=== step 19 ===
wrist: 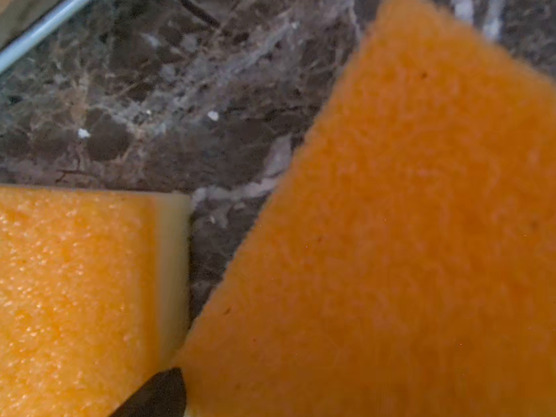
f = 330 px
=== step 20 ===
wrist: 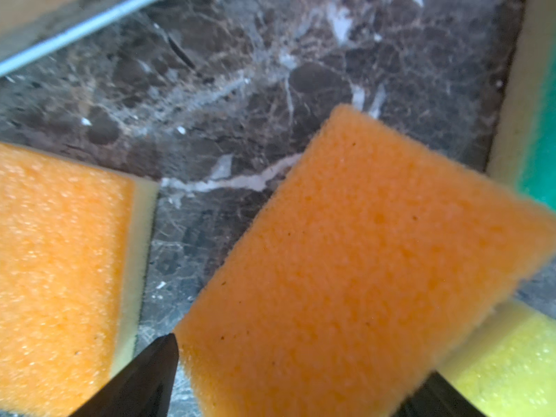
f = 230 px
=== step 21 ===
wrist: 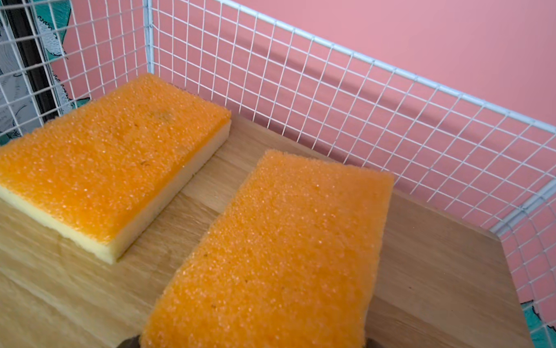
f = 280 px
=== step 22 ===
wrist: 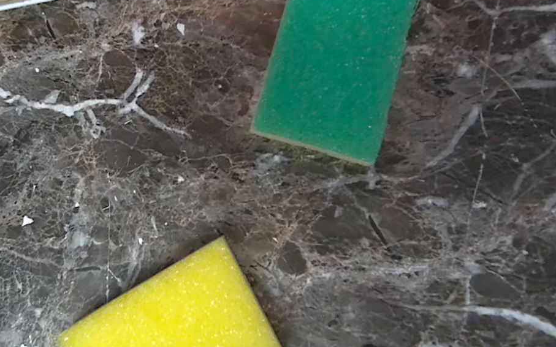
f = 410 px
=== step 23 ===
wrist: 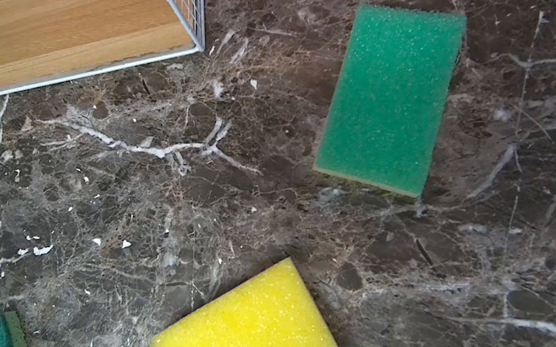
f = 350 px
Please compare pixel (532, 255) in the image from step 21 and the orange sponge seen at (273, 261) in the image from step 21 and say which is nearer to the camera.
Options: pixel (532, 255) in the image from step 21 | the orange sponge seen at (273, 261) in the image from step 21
the orange sponge seen at (273, 261) in the image from step 21

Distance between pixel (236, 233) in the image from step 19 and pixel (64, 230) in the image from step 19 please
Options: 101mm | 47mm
47mm

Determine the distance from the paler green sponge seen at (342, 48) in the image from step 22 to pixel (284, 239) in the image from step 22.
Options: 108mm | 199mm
108mm

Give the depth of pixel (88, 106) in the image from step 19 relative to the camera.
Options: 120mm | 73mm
120mm

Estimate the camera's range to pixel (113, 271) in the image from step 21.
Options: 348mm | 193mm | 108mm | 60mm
108mm

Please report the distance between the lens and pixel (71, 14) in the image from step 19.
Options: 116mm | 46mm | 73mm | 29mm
116mm

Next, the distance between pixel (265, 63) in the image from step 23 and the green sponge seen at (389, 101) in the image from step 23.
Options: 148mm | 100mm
100mm

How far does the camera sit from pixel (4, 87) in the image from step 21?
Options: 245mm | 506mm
506mm

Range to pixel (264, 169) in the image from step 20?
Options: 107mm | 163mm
107mm

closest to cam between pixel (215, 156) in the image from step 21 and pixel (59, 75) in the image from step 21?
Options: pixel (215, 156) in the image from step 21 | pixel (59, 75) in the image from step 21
pixel (215, 156) in the image from step 21

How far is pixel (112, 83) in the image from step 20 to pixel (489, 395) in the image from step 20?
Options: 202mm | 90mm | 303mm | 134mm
202mm

